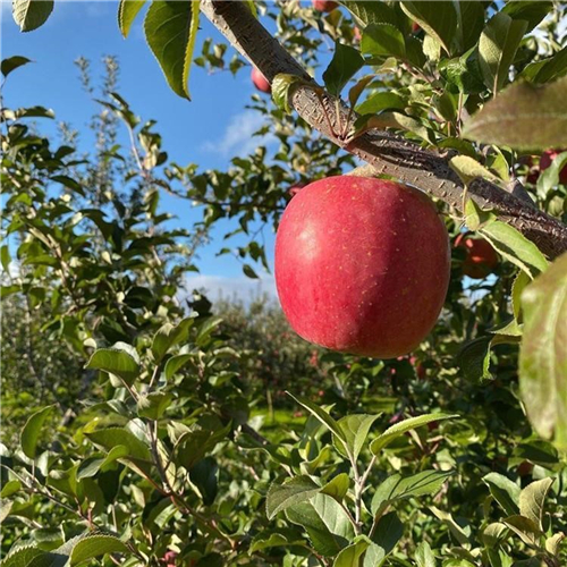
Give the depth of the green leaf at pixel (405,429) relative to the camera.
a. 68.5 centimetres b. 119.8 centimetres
a
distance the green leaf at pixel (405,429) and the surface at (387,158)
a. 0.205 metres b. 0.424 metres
a
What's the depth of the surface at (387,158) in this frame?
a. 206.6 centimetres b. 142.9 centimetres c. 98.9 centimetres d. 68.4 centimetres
d
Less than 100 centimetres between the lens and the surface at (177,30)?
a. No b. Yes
b
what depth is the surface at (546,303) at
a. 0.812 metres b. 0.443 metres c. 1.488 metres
b
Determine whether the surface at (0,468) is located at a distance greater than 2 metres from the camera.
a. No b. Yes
a
